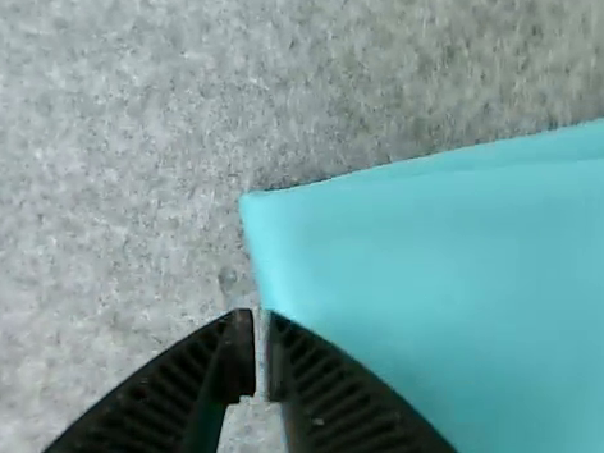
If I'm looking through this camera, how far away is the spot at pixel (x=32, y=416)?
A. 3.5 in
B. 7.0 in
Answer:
B
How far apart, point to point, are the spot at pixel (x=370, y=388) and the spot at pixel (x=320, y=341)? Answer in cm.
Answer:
1.9 cm
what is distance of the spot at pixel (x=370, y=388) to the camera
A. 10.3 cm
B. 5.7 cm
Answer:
A
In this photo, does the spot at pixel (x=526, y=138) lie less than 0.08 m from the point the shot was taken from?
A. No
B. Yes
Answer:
A
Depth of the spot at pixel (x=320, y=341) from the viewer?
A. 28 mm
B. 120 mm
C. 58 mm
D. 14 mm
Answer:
B
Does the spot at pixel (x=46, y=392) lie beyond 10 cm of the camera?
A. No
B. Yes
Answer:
B
